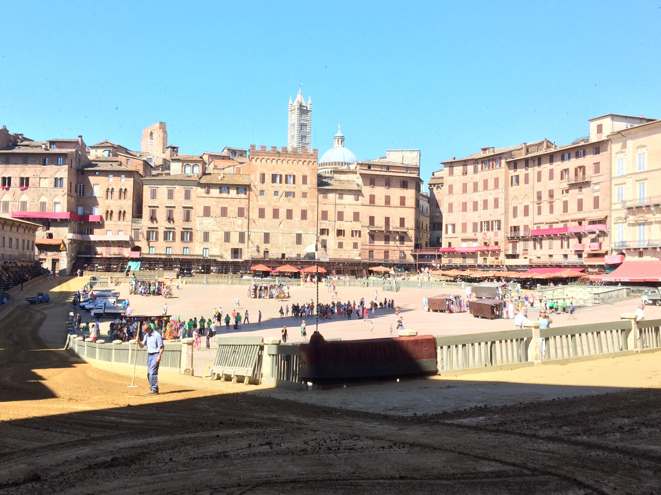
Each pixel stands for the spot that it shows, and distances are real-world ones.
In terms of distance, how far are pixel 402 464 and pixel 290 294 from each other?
52456mm

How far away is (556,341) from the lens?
1557cm

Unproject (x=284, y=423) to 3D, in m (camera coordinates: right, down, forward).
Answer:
(-0.70, 2.69, 9.49)

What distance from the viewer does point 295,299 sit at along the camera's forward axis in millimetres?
57318

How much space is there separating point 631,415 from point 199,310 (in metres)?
43.2

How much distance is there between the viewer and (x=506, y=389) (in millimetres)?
12073

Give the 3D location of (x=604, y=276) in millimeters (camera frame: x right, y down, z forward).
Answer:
(25653, 2705, 58588)

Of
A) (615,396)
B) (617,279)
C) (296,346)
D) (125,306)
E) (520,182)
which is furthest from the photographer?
(520,182)

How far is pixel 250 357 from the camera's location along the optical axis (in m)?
14.6

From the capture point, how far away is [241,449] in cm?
789

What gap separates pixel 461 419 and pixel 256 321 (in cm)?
3645

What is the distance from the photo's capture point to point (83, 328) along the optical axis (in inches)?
1479

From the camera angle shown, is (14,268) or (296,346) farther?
(14,268)

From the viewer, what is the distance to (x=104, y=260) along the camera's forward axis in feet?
258

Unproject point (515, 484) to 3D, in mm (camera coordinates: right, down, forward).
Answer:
(1862, 2391, 6286)

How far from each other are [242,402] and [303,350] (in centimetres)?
193

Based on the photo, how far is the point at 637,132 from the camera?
6058 centimetres

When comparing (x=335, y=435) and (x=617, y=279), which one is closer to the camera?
(x=335, y=435)

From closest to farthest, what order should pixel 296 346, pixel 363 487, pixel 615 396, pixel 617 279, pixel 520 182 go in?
pixel 363 487
pixel 615 396
pixel 296 346
pixel 617 279
pixel 520 182

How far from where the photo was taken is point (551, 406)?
10.2 metres

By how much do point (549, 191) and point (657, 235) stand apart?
16.6 metres

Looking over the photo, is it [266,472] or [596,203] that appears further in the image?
[596,203]

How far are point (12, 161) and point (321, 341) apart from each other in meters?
78.0
